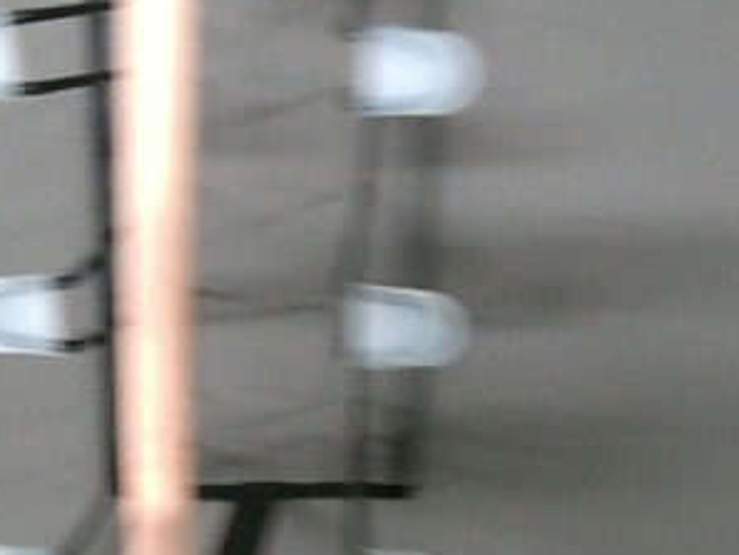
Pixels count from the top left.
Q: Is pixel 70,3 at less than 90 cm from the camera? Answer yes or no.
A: Yes
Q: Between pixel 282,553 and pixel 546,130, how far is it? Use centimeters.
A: 21.1 cm
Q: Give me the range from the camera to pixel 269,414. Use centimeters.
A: 40.5 cm
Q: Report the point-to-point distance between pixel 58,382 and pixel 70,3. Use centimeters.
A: 15.4 cm
